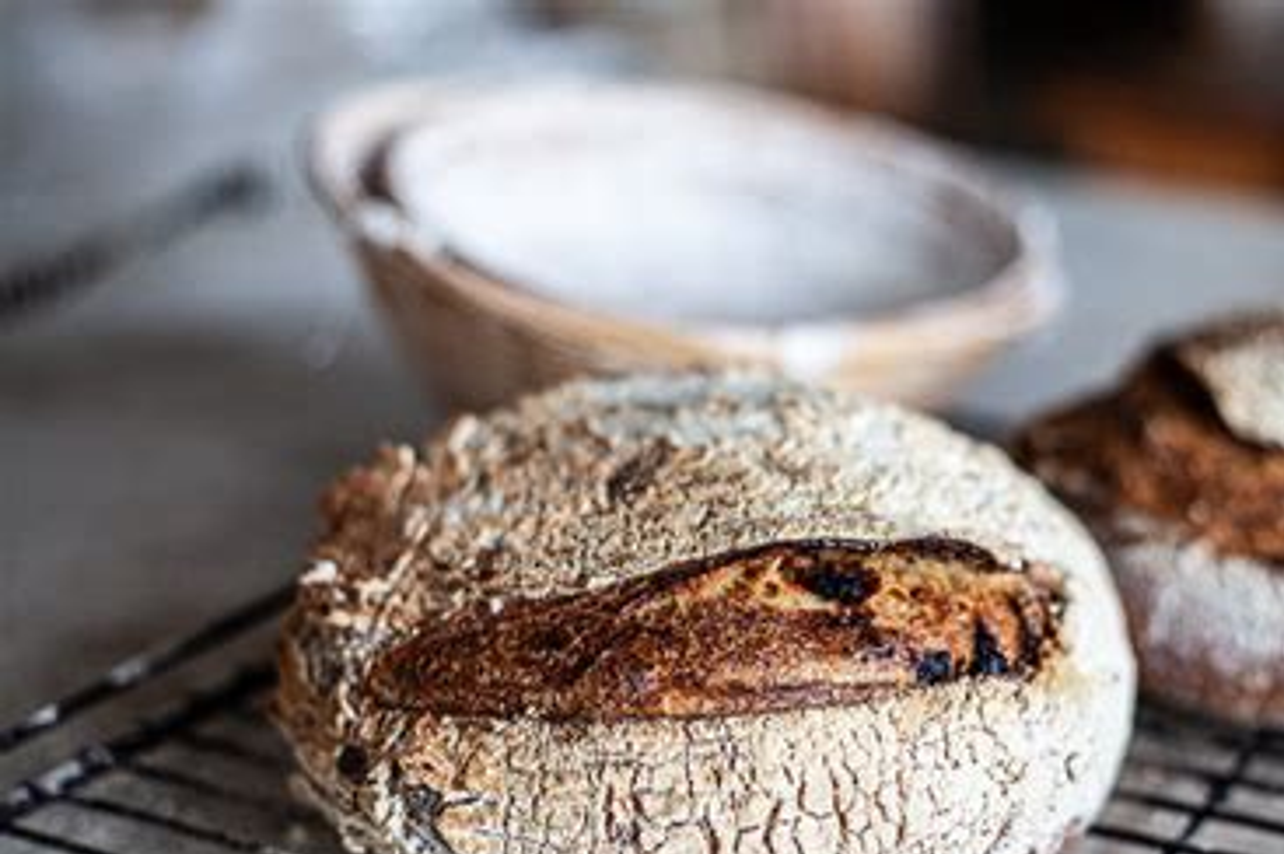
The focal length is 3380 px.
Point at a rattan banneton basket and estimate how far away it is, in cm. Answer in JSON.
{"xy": [603, 337], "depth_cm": 99.0}
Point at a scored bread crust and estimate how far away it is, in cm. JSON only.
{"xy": [697, 775], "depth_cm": 78.8}
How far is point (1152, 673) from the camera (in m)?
0.932
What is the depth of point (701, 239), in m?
1.159
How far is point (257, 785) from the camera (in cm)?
89.6
